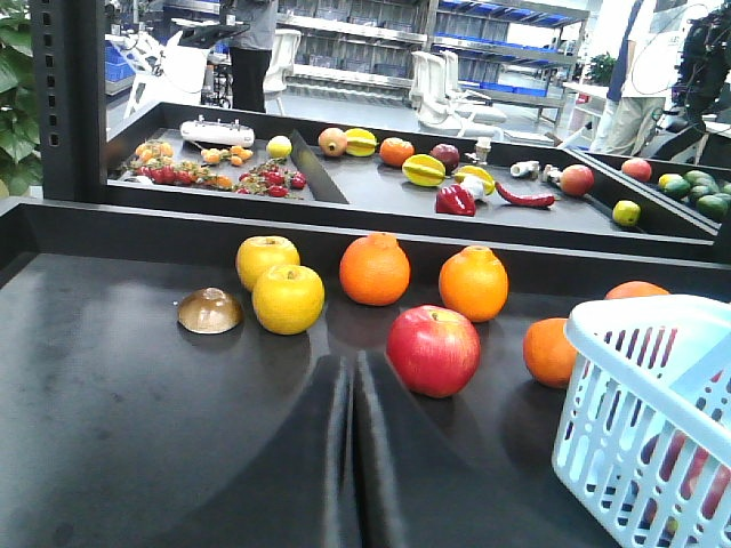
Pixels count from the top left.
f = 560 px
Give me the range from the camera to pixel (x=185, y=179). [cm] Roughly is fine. 119
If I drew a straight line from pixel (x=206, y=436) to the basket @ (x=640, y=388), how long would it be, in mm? 366
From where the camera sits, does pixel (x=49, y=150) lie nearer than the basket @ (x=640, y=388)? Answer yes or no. no
